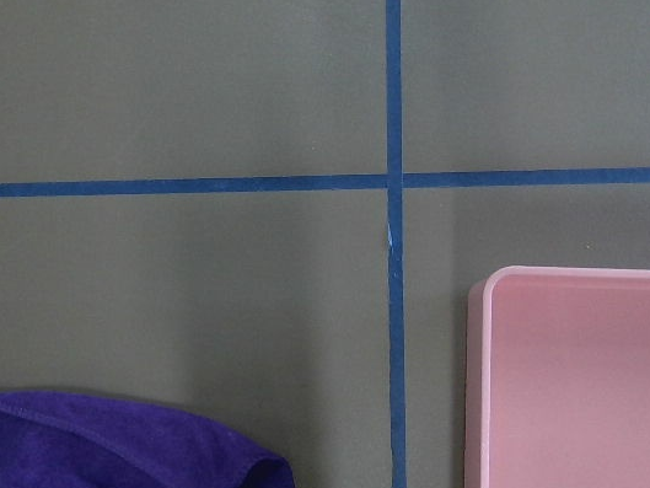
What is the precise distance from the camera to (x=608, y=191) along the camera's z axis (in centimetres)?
37.6

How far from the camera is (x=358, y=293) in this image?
388mm

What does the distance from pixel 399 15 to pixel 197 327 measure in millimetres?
258

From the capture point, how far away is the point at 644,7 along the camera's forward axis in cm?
37.9

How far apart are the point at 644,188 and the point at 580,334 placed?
0.349ft

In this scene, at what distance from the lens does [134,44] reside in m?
0.406

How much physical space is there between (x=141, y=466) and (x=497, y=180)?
1.017 feet

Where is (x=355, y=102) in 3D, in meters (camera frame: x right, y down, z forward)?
(0.021, -0.097, 0.392)

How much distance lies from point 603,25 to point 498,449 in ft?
0.958

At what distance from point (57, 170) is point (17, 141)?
36 mm

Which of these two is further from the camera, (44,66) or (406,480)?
(44,66)

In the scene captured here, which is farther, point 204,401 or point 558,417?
point 204,401

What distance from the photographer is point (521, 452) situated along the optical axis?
370mm

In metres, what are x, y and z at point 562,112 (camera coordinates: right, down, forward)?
(0.159, -0.088, 0.381)

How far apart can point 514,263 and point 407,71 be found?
149mm

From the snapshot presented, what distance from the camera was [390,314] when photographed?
385 millimetres

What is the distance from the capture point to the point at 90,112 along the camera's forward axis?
40.7 cm

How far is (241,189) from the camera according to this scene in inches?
15.61

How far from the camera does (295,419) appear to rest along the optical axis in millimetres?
390

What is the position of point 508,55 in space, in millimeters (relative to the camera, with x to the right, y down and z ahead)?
(124, -128, 385)
